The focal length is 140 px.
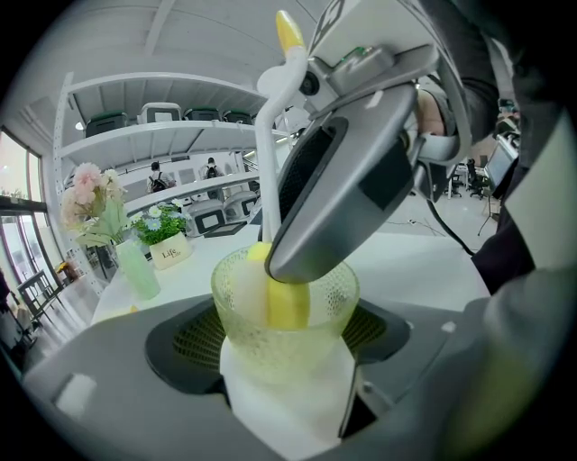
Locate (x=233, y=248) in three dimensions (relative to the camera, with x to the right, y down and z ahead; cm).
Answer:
(-14.4, 5.7, 36.0)

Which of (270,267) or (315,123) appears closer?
(270,267)

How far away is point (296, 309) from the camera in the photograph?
0.09 metres

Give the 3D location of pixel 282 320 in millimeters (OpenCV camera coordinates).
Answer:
(-2, 65, 84)

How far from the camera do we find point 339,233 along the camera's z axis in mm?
61

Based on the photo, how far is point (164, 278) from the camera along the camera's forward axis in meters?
0.26

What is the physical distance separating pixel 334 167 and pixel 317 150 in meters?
0.06

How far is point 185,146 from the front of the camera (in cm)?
95.6

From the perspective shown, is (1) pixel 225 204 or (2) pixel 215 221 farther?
(1) pixel 225 204

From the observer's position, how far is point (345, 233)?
6.1cm

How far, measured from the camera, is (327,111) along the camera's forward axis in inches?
3.67

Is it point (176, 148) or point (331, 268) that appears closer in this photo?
point (331, 268)

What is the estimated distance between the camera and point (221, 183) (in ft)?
2.94

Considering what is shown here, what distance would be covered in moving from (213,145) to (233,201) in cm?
64.7

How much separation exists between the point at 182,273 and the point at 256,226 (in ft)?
1.00

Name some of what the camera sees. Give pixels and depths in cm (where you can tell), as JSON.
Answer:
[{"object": "yellow-green textured glass cup", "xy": [287, 326]}, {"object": "handle", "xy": [265, 157], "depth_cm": 8.7}]

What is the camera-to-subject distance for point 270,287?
83 mm

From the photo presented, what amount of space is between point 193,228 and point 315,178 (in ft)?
3.67
